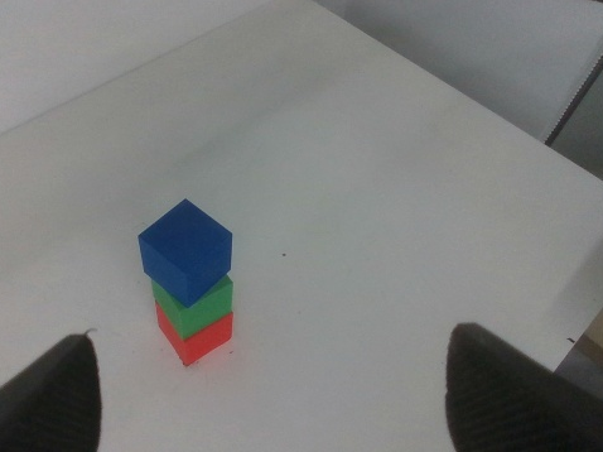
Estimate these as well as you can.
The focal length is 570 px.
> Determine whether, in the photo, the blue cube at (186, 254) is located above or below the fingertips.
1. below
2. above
2. above
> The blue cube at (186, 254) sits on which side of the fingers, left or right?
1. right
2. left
2. left
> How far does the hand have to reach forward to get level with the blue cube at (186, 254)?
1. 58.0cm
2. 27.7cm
2. 27.7cm
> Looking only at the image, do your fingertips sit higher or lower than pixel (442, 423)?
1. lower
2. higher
2. higher
